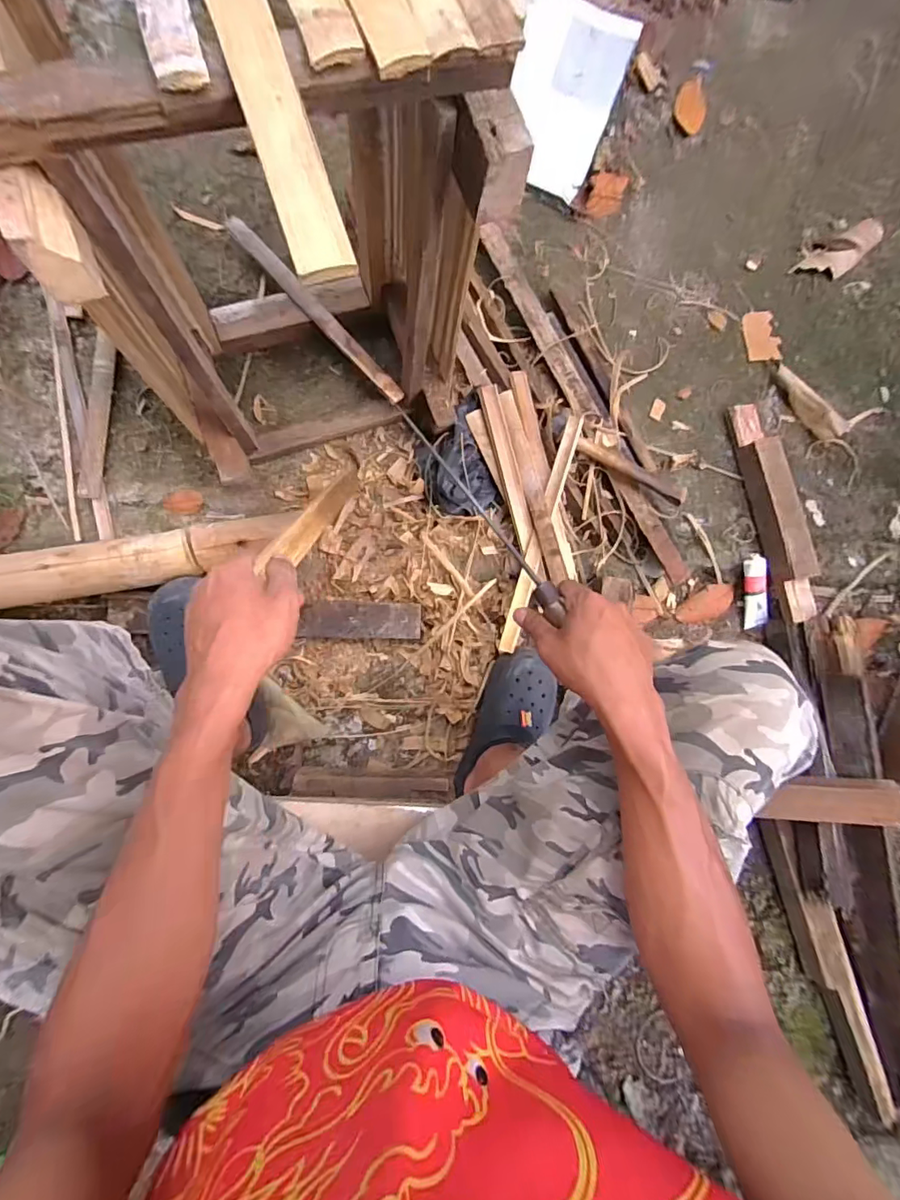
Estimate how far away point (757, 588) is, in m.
0.896
